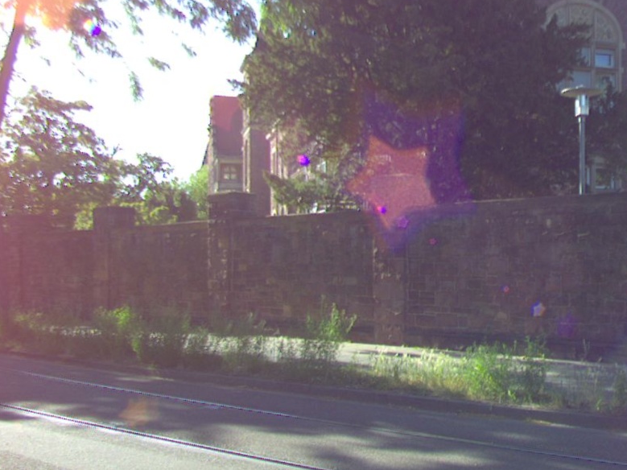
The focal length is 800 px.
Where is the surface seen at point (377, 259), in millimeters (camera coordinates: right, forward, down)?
(1101, 13617, 399)

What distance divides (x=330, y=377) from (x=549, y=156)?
35.7ft

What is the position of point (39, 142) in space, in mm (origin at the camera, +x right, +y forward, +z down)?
(-14000, 45623, -4668)

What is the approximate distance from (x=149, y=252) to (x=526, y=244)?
1023 cm

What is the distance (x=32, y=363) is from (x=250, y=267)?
421cm

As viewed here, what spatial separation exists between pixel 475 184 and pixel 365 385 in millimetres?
10315

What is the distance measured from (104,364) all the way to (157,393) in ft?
8.53

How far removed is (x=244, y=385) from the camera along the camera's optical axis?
1055 centimetres

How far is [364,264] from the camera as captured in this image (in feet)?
45.8

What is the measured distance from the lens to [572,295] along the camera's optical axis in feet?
35.4

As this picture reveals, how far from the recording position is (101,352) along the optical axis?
13.6m

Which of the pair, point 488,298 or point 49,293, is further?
point 49,293

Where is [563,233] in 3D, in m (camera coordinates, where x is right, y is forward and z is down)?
(3.54, 10.95, -0.03)

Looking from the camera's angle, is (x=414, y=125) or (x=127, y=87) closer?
(x=414, y=125)

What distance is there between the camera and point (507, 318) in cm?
1164

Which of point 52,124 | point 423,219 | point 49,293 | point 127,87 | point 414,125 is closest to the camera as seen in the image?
point 423,219

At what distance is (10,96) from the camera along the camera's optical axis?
653 inches

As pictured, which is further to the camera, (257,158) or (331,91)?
(257,158)

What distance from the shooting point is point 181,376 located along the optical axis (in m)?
11.5

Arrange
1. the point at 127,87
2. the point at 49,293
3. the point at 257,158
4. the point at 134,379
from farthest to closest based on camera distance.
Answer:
the point at 257,158 > the point at 49,293 > the point at 127,87 > the point at 134,379

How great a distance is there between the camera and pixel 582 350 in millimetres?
10550

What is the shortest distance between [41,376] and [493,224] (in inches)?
276

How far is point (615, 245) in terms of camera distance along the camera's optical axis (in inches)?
406
